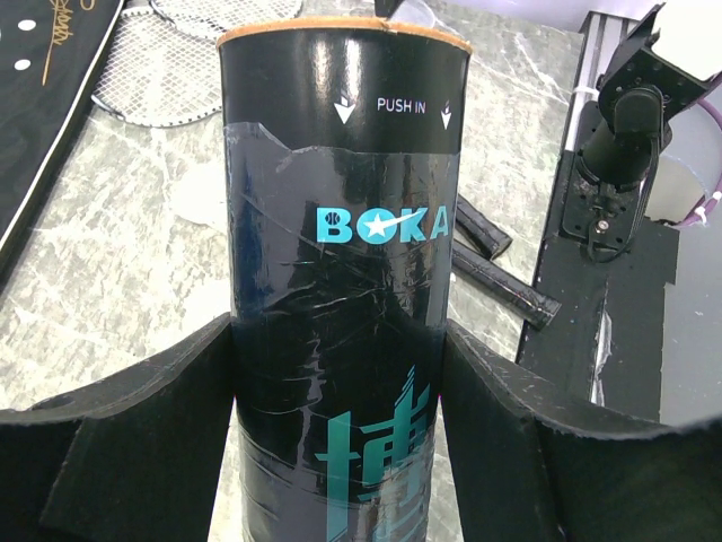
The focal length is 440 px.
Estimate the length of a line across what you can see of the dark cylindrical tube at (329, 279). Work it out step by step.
Real span ≈ 5.6 cm
Edges: (232, 279), (448, 279)
Span in pixels = 448 − 232 = 216 px
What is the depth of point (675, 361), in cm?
37.4
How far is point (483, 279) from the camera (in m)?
0.396
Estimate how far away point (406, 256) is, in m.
0.103
